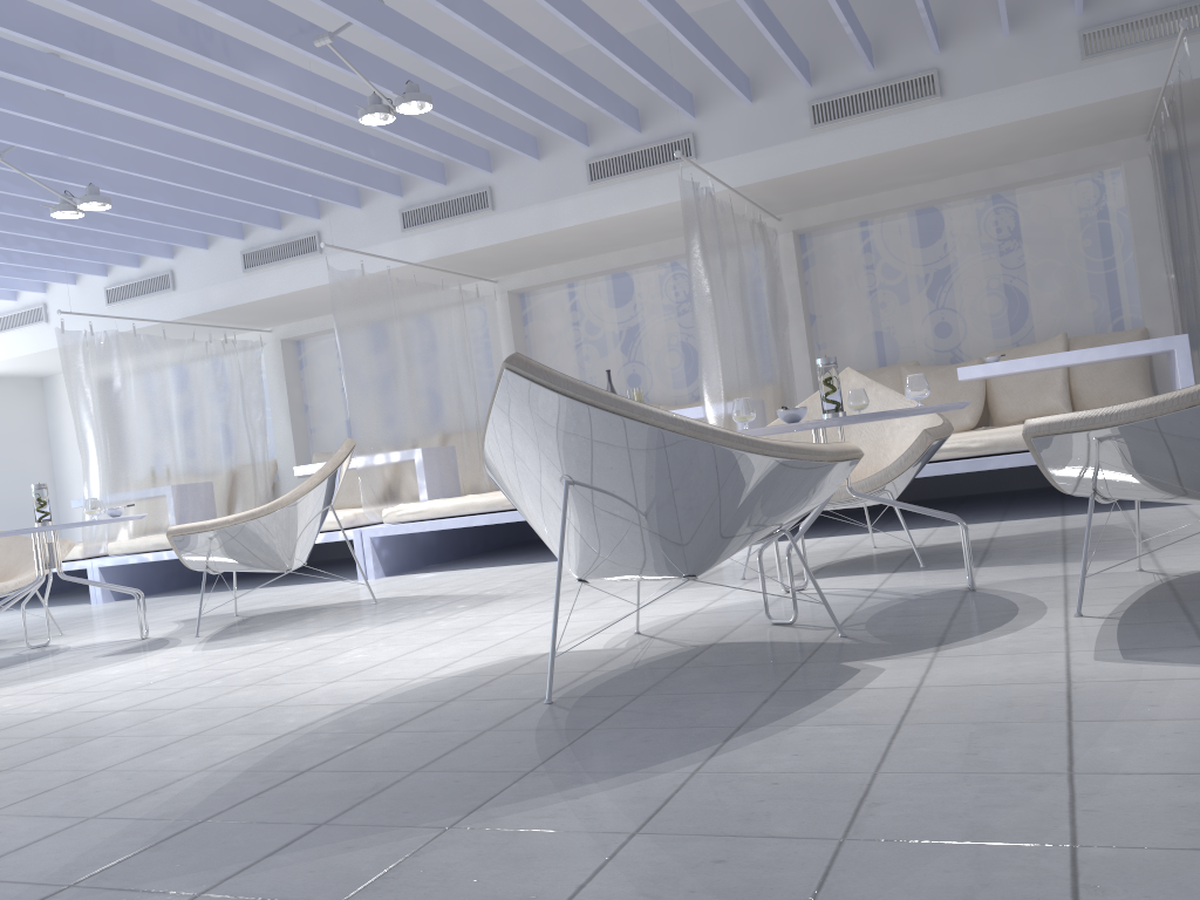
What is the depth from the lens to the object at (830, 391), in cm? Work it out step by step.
Edges: (826, 357), (833, 417)
Real size across the line of sight ≈ 17.9 cm
Size in pixels = √((833 − 826)² + (417 − 357)²) = 60 px
Focal length ≈ 1040 px
Depth = focal length × real size / size in pixels = 1040 × 17.9 / 60 = 310.3 cm
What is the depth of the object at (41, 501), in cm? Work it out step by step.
Edges: (39, 482), (44, 525)
Real size across the line of sight ≈ 18.8 cm
Size in pixels = √((44 − 39)² + (525 − 482)²) = 43 px
Depth = focal length × real size / size in pixels = 1040 × 18.8 / 43 = 454.7 cm
